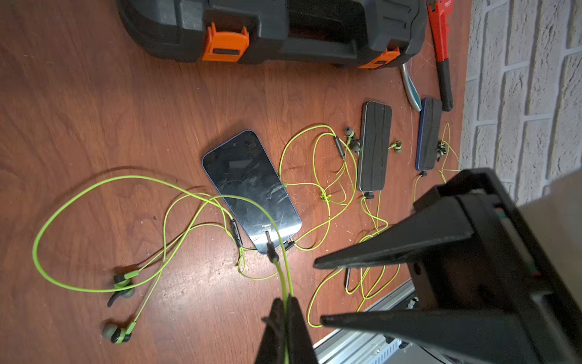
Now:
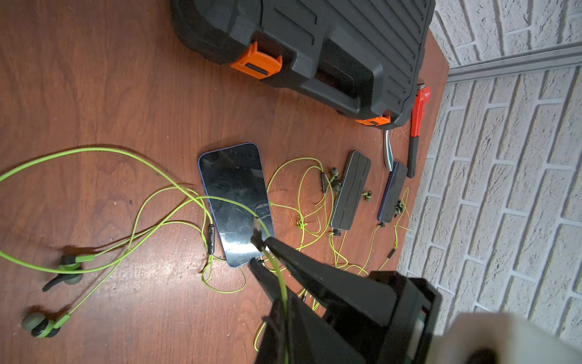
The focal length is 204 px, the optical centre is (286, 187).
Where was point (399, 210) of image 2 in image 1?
[442, 152]
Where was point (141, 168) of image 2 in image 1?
[153, 185]
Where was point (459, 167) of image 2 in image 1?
[514, 77]
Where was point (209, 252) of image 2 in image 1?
[238, 245]
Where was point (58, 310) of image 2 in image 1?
[126, 319]
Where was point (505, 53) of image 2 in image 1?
out of view
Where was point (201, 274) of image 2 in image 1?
[237, 267]
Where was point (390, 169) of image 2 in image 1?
[419, 109]
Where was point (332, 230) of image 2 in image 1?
[363, 194]
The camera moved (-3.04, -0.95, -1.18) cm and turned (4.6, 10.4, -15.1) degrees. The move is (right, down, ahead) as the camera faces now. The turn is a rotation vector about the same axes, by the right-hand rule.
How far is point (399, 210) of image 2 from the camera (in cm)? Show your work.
In image 1: (442, 152)
Lens distortion: small
With the camera's turn undone = (442, 152) rotated by (-4.6, -10.4, 15.1) degrees = (391, 204)
Disparity in x = 391 − 399 = -8 px, too small to triangulate
Depth by eye ≈ 58.3 cm
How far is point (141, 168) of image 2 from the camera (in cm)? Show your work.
In image 1: (153, 185)
Lens distortion: small
With the camera's turn undone = (153, 185) rotated by (-4.6, -10.4, 15.1) degrees = (98, 157)
Disparity in x = 98 − 141 = -43 px
Pixels from centre = 98 − 286 = -188 px
Depth = (focal length × move right − pixels from centre × move ahead) ÷ disparity = (204 × (-3.04) − (-188) × (-1.18)) ÷ (-43) = (-620.16 − 221.84) ÷ (-43) = -842 ÷ (-43) = 19.6 cm
